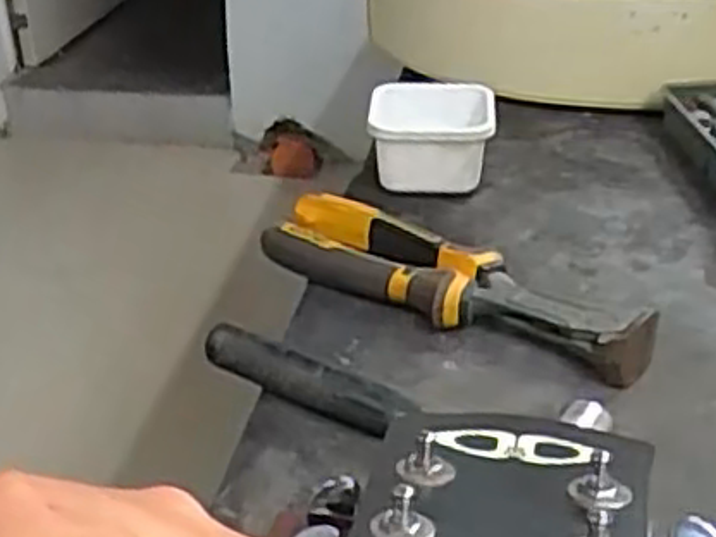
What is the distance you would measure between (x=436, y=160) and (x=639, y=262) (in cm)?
13.0

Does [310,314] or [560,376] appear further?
[310,314]

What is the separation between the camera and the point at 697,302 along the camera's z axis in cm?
53.9

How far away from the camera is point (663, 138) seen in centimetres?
69.8

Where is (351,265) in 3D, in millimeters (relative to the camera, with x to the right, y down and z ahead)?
(-3, -1, 544)

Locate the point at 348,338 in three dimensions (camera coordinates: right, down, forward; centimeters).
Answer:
(-0.5, 3.4, 52.2)

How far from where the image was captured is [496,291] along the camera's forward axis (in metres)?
0.519

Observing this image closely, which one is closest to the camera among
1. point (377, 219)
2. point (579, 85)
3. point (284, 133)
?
point (377, 219)

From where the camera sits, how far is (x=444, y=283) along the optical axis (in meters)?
0.516

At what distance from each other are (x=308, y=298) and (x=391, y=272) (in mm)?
51

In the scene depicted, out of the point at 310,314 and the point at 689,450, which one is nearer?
the point at 689,450

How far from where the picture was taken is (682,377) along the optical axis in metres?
0.486

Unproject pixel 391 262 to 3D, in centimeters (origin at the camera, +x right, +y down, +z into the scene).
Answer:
(1.6, -0.3, 53.3)

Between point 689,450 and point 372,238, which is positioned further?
point 372,238

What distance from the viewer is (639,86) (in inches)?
30.63

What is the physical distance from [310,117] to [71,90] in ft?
2.207

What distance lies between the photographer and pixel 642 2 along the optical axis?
2.247 ft

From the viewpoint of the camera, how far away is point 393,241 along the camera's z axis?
1.858 feet

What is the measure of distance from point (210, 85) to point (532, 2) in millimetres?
2042

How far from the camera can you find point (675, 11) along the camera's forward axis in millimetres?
693

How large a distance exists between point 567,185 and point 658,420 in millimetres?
226

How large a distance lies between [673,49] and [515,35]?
4.28 inches

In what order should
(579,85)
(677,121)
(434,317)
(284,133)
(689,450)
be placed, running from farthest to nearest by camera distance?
(284,133) → (579,85) → (677,121) → (434,317) → (689,450)
